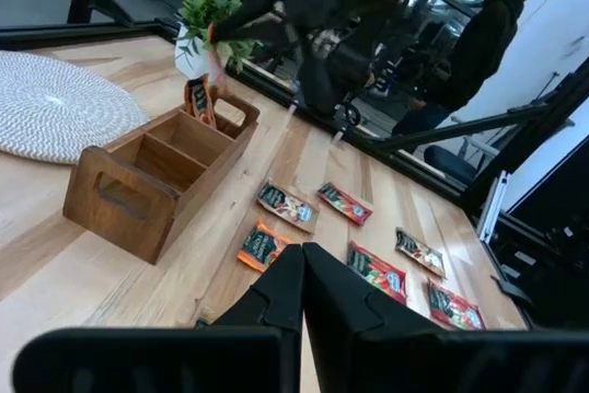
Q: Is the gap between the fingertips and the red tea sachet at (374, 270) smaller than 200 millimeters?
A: nope
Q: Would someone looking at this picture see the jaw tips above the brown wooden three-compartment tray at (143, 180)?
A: nope
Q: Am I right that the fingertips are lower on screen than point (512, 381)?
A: nope
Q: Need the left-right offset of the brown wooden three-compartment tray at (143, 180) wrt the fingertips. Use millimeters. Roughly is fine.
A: left 95
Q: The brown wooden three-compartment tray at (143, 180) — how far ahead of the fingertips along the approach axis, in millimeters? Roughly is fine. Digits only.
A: 128
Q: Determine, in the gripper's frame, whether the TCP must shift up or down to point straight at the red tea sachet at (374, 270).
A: down
